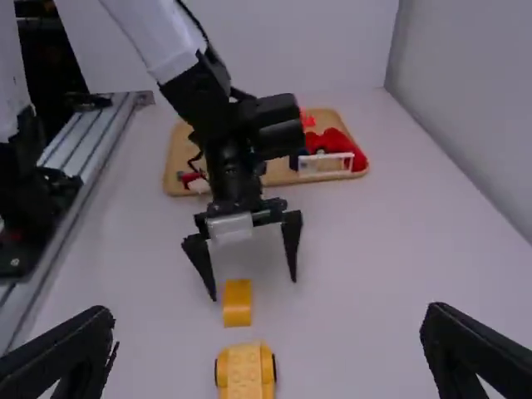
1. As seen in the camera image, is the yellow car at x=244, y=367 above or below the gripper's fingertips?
Below.
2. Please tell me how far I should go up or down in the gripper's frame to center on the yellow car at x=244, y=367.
20.6 centimeters down.
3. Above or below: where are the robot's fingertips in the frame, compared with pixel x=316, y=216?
Below.
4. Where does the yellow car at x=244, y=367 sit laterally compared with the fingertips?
2.3 centimeters to the left.
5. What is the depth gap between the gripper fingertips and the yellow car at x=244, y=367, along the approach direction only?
Approx. 14.1 centimeters.
